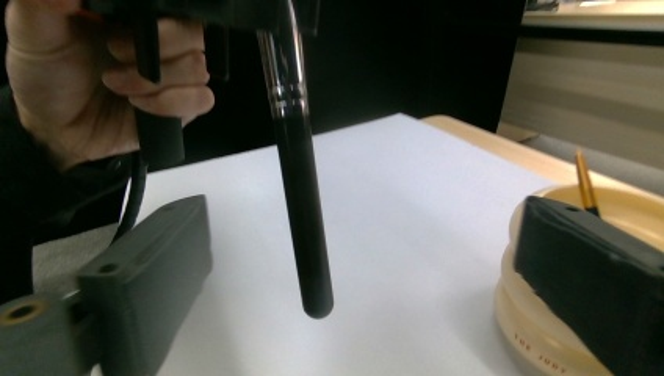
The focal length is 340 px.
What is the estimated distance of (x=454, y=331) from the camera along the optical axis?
25.0 centimetres

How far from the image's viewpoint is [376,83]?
1382mm

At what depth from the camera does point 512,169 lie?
1.465ft

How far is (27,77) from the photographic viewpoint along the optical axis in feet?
0.534

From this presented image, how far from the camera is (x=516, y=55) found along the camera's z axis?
1.545 meters

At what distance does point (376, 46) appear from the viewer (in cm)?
132.7

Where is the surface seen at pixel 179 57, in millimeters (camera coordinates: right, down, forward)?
(-77, -66, 172)

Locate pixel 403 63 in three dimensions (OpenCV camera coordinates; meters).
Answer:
(0.305, -0.525, 1.444)

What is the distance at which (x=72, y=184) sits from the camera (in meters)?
0.228

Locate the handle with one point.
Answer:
(303,212)

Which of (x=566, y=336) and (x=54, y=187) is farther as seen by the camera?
(x=54, y=187)

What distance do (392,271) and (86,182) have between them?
0.249 meters

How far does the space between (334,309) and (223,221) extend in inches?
7.41

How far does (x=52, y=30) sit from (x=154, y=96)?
0.047 meters

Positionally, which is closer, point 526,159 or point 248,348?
point 248,348

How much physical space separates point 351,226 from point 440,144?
24.6 centimetres

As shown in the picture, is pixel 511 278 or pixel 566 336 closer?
pixel 566 336

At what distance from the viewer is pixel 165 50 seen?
0.539ft
